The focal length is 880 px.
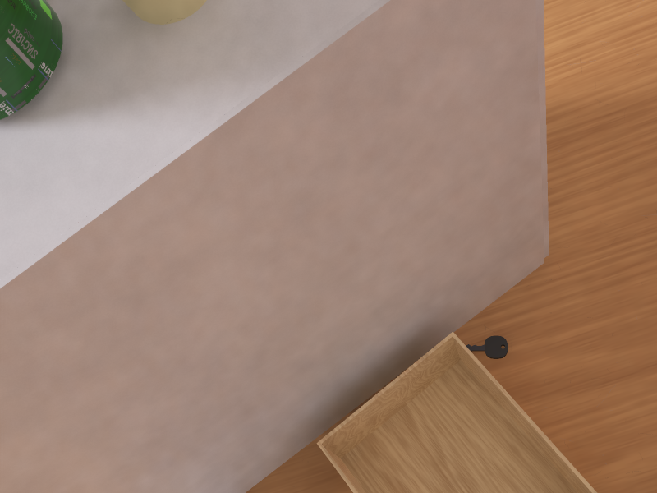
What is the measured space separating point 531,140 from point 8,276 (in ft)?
1.232

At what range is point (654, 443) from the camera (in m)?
0.755

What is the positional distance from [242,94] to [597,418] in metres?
0.505

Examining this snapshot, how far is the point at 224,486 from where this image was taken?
774 mm

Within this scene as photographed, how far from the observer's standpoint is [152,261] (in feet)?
1.507

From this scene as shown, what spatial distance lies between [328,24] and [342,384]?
0.411m

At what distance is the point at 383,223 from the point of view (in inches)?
22.98

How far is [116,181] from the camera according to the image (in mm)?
413

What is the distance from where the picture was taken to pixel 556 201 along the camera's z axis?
86.3cm

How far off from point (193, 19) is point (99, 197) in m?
0.104

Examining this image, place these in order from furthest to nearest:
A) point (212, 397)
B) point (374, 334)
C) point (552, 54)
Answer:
point (552, 54)
point (374, 334)
point (212, 397)

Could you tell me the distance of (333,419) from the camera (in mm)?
816

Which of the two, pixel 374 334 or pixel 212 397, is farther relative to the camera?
pixel 374 334

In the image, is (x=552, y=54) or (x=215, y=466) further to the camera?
(x=552, y=54)

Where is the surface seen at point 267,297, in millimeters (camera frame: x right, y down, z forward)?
(-39, 33, 564)

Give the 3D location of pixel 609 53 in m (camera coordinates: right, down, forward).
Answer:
(0.293, -0.200, 0.913)

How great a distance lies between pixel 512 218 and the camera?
2.331ft

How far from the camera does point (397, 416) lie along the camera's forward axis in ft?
2.666

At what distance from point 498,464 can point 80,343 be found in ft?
1.430

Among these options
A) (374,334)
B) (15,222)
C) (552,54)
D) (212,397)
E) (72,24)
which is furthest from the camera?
(552,54)

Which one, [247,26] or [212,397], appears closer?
[247,26]

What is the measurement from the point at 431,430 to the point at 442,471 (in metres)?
0.037

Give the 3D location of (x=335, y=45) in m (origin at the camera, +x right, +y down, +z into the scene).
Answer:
(0.003, -0.095, 0.418)
